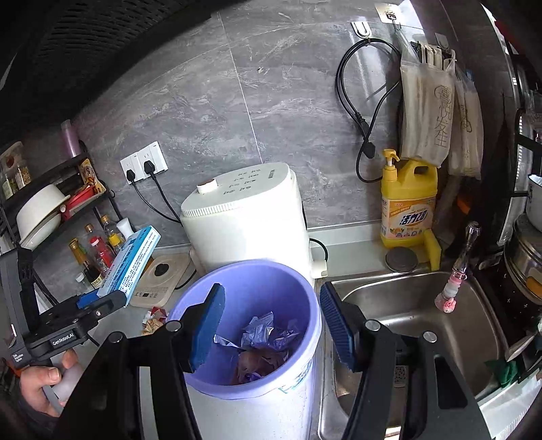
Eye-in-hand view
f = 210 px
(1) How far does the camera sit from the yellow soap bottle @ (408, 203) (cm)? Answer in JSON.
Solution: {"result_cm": 37.9}
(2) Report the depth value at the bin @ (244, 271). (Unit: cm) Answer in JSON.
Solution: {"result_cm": 30.4}
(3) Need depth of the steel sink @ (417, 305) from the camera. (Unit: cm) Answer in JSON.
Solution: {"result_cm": 41.7}
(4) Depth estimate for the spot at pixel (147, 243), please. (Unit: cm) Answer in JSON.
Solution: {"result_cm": 22.0}
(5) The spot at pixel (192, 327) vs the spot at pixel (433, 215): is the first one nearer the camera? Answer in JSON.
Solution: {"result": true}
